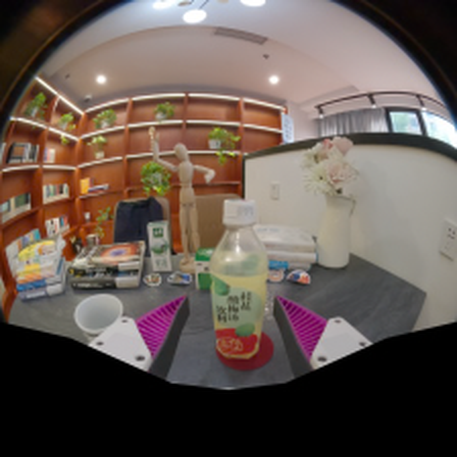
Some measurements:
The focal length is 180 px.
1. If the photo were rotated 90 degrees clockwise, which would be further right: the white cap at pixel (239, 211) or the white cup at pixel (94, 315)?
the white cap
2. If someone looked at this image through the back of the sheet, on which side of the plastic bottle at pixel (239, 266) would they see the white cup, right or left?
right
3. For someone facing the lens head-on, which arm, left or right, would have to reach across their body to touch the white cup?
left
